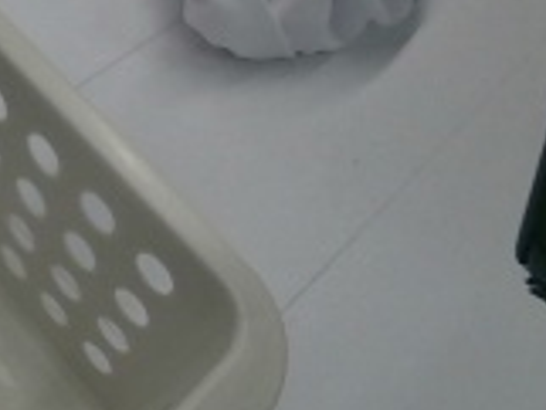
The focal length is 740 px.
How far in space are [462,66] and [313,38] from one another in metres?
0.07

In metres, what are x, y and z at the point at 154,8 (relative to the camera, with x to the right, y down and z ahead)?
(-0.041, -0.068, 0.251)

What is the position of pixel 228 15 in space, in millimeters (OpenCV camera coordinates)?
(-14, -58, 227)

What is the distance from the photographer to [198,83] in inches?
9.53

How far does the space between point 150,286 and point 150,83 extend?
4.70 inches

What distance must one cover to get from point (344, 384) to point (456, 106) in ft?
0.38

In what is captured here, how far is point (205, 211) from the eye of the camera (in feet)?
0.72

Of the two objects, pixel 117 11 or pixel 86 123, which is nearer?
pixel 86 123

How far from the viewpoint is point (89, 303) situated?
151 millimetres

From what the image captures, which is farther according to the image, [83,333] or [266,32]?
[266,32]

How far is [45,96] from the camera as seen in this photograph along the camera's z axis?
0.395 ft

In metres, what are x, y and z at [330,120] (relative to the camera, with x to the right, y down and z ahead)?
(0.018, -0.028, 0.254)

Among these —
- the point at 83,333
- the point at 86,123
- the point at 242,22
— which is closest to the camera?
the point at 86,123

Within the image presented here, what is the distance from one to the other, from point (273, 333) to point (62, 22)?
15.9cm

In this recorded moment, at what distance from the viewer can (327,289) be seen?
223mm

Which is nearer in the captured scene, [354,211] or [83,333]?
[83,333]

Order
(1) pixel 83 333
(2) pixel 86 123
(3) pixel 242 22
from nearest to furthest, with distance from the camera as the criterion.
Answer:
(2) pixel 86 123 < (1) pixel 83 333 < (3) pixel 242 22

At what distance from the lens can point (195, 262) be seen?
118mm

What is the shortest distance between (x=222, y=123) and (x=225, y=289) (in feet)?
0.42

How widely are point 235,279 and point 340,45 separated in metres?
0.17

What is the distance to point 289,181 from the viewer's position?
237 mm

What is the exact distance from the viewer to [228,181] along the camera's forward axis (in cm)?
22.8

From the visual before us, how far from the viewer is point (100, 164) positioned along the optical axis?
0.396ft
